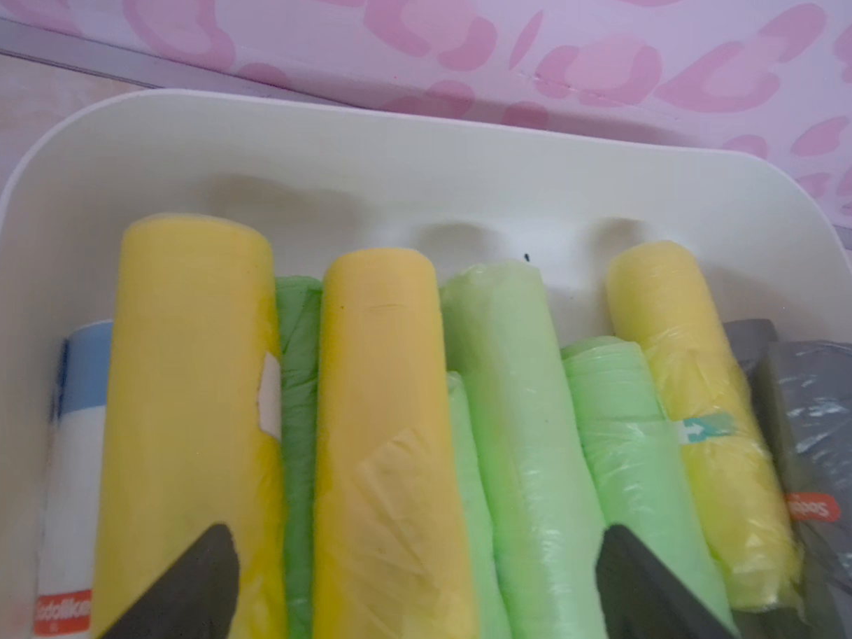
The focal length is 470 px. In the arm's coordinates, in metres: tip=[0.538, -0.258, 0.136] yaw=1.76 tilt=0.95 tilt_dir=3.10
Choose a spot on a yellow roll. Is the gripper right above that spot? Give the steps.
Yellow roll: pixel (391, 448)
Spot straight below the gripper: (375, 541)
Error right in the picture ≈ 0.005 m
Error up in the picture ≈ 0.024 m
Picture right, in the arm's axes = (cos(yaw), sin(yaw)) = (cos(1.76), sin(1.76)) = (-0.188, 0.982)
Picture up, in the arm's axes = (-sin(yaw), cos(yaw)) = (-0.982, -0.188)
Move = error right · picture right + error up · picture up = 0.005 · (-0.188, 0.982) + 0.024 · (-0.982, -0.188) = (-0.025, 0.000) m
Target = tip + move = (0.538, -0.258) + (-0.025, 0.000) = (0.513, -0.258) m
Distance to move = √((-0.025)² + 0.000²) = 0.025 m
Lined up (within 0.02 m)? 0.025 ≥ 0.02, so no
